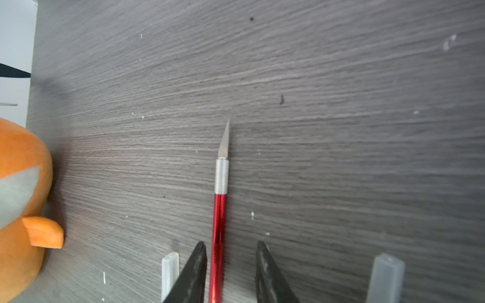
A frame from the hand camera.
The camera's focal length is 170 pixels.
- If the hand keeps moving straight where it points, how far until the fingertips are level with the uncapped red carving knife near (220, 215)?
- 1.2cm
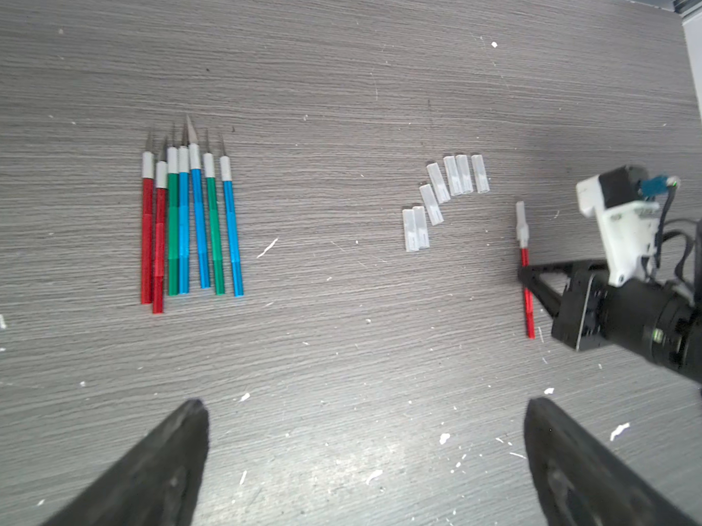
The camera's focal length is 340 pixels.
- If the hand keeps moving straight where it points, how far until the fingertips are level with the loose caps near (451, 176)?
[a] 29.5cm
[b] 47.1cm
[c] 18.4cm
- [a] 29.5cm
